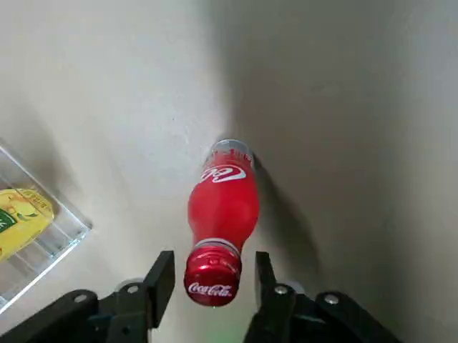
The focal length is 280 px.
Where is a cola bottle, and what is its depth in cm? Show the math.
Position in the image: (223, 205)
Edges: (188, 220), (255, 224)
Span in the image = sqrt((255 - 188)^2 + (224 - 220)^2) = 67 px
Physical span: about 4.2 cm
Depth = focal length * physical span / span in the image = 280 * 4.2 / 67 = 17.6 cm
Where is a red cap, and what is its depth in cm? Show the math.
Position in the image: (213, 264)
Edges: (207, 305), (217, 243)
Span in the image = sqrt((217 - 207)^2 + (305 - 243)^2) = 63 px
Physical span: about 2.8 cm
Depth = focal length * physical span / span in the image = 280 * 2.8 / 63 = 12.4 cm
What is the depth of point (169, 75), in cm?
27.4
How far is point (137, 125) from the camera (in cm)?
29.6
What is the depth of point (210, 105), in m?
0.283
